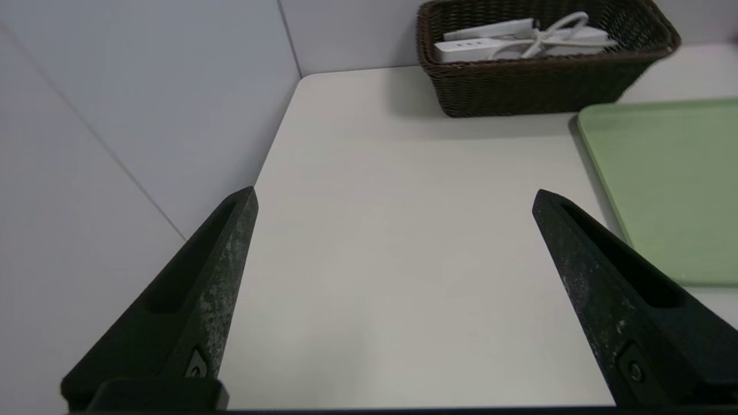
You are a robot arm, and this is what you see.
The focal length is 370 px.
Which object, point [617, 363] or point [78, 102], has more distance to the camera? point [78, 102]
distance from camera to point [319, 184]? 48.5cm
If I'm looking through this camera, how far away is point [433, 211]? 42.6cm
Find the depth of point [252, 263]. 41.8cm
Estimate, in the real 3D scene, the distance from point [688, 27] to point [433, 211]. 50.9cm
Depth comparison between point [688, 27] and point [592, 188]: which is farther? point [688, 27]
